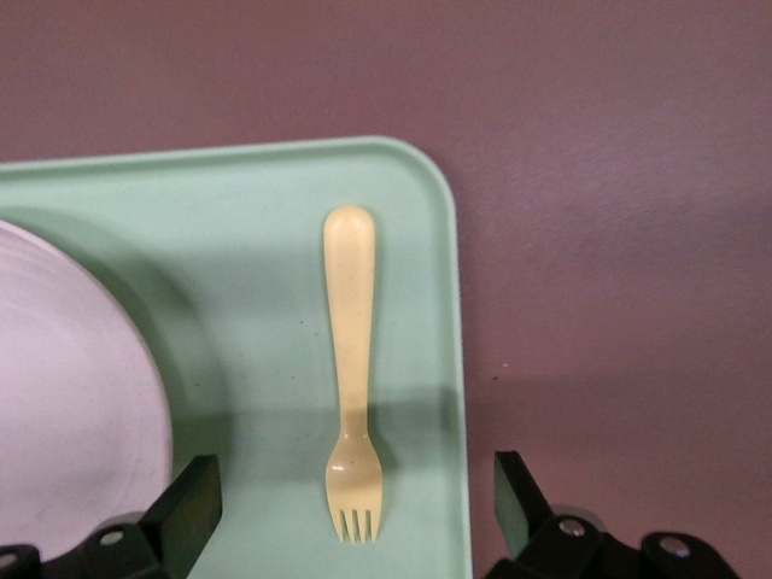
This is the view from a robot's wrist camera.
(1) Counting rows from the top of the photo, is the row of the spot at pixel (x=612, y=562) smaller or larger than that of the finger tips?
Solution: Larger.
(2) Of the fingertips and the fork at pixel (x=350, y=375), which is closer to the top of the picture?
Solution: The fork at pixel (x=350, y=375).
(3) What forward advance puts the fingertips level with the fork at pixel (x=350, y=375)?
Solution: 4.7cm.
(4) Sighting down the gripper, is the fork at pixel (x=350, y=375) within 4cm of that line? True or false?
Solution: True.
